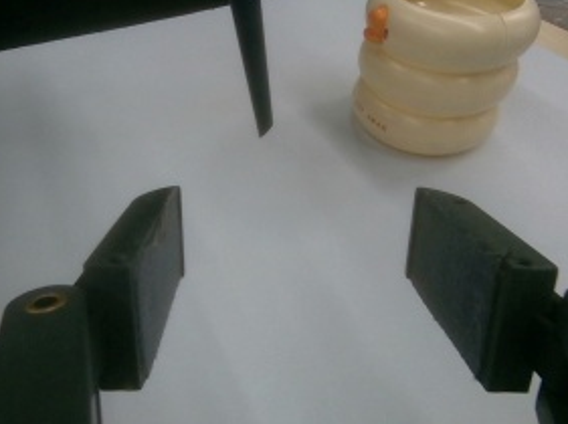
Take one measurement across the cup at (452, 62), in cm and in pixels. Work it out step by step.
Actual size ~ 9.6 cm
Edges: (359, 48), (515, 72)
Size in pixels = sqrt((515 - 359)**2 + (72 - 48)**2) = 158 px
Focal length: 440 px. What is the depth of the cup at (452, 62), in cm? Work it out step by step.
Depth = focal length * actual size / size in pixels = 440 * 9.6 / 158 = 26.7 cm
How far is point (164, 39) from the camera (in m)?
0.433
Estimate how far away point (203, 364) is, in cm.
20.8
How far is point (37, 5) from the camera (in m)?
0.792
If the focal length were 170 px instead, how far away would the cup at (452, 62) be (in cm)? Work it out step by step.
Depth = focal length * actual size / size in pixels = 170 * 9.6 / 158 = 10.3 cm
